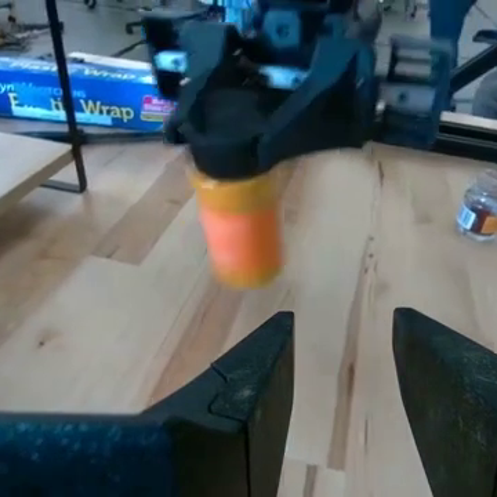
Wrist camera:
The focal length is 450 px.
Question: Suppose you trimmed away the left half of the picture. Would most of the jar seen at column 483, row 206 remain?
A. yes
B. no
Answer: A. yes

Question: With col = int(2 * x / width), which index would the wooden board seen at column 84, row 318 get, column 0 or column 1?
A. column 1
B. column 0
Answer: B. column 0

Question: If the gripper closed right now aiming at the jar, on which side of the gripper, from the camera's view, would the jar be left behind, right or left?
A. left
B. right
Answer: B. right

